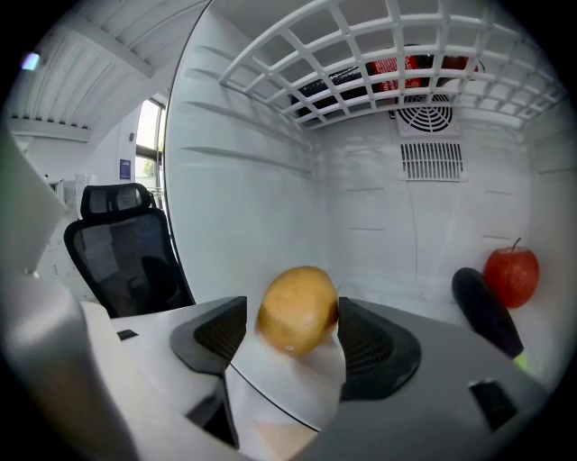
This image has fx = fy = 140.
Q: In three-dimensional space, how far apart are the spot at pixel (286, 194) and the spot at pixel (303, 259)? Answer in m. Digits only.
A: 0.093
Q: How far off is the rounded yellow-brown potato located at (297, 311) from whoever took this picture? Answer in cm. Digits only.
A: 8.4
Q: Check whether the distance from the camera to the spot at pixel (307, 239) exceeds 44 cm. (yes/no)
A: no
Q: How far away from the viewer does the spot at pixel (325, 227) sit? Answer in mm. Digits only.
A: 223
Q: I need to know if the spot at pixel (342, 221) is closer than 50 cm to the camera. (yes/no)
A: yes
